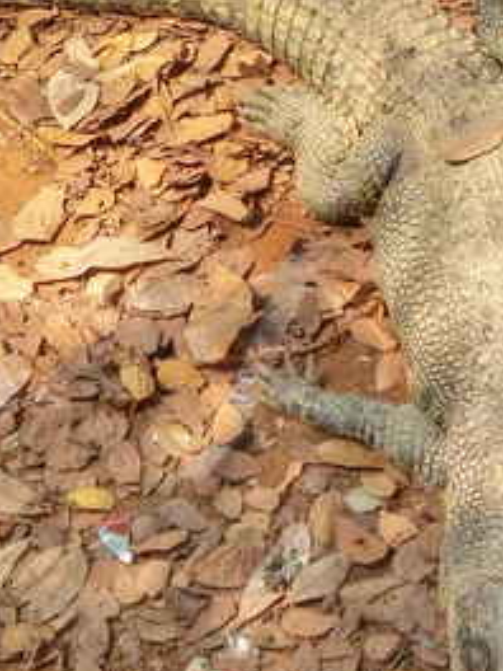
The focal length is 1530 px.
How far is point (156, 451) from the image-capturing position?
393 cm

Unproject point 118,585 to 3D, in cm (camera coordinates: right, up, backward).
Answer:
(-32, -60, -370)

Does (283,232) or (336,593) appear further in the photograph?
(283,232)

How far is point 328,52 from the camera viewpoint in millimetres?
4382

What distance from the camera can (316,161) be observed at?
4.28 meters

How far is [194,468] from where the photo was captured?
3.88 m

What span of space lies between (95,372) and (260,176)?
79cm

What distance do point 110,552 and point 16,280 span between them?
3.15 feet

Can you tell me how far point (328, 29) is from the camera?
14.4ft

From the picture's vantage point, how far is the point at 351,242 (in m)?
4.26

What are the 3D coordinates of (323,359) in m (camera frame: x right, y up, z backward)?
(0.19, -0.06, -4.06)

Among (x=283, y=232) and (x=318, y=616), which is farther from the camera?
(x=283, y=232)

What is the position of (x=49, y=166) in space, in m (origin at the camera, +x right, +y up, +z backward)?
(-0.61, 0.51, -4.61)

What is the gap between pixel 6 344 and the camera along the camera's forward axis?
13.9 ft

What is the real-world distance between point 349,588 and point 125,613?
1.76 feet

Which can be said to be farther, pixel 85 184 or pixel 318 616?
pixel 85 184

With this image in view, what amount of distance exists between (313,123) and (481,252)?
82cm

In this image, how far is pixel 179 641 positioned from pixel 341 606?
1.27 feet

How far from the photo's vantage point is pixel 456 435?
360 cm

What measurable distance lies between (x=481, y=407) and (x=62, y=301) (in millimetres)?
1301

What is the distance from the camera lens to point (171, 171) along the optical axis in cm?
448
